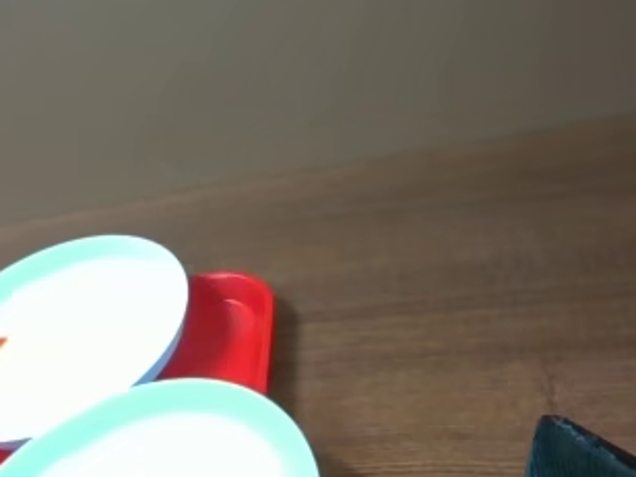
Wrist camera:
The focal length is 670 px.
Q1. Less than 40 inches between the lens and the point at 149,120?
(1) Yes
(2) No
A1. 1

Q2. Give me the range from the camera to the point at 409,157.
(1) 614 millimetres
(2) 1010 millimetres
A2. 1

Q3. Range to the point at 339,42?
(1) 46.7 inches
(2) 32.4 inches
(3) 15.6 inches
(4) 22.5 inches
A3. 4

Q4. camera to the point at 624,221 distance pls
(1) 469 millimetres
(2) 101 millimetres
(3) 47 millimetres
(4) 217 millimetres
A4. 1

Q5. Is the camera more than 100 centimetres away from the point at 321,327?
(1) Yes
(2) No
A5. 2

